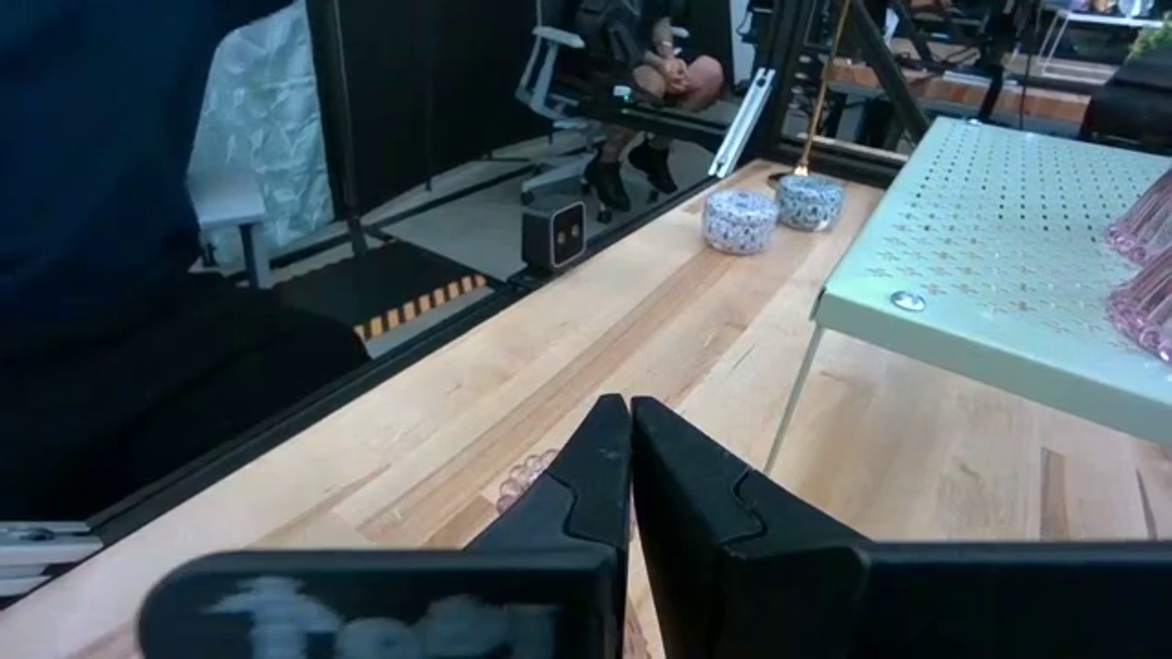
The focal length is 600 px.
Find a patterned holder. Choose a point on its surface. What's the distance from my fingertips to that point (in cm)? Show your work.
Where the fingertips would meet: pixel (638, 431), depth ≈ 10.9 cm
Patterned holder: pixel (738, 211), depth ≈ 49.0 cm
Ahead = object depth − fingertip depth = 49.0 − 10.9 = 38.1 cm
Right of the fingertips ≈ 12.0 cm
Down from the fingertips ≈ -11.6 cm
Total distance = √(ahead² + right² + down²) = √(38.1² + 12.0² + (-11.6)²) = 41.6 cm
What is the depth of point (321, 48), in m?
2.000
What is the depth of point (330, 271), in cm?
213.6
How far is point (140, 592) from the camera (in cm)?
22.0
